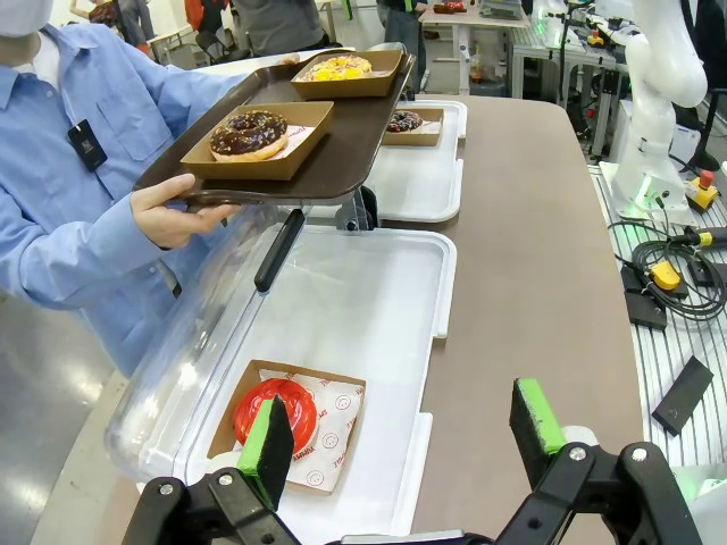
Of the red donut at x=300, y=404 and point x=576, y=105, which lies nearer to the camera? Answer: The red donut at x=300, y=404.
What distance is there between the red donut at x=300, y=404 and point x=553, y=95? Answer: 267.1 centimeters.
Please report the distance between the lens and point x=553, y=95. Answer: 232.4 centimeters.
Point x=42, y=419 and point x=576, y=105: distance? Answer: 356.5 centimeters.
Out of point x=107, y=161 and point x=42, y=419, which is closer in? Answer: Point x=107, y=161.
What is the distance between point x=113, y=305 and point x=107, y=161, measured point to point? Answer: 20.3 centimeters.
